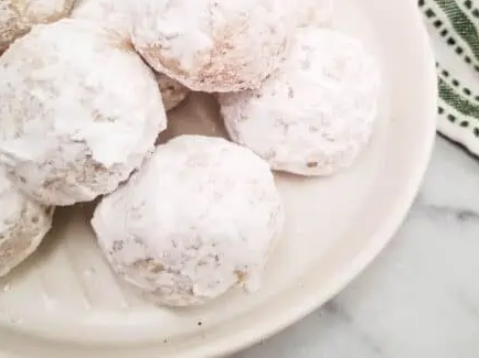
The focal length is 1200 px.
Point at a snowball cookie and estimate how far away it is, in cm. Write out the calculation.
Position in the image: (191, 221)
Endpoints: (107, 259), (273, 186)
Size in pixels = √((273 - 107)² + (259 - 186)²) = 181 px
True size ≈ 3.9 cm
Depth = focal length · true size / size in pixels = 1200 · 3.9 / 181 = 25.9 cm
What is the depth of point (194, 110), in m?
0.296
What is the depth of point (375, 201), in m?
0.284
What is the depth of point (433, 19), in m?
0.324
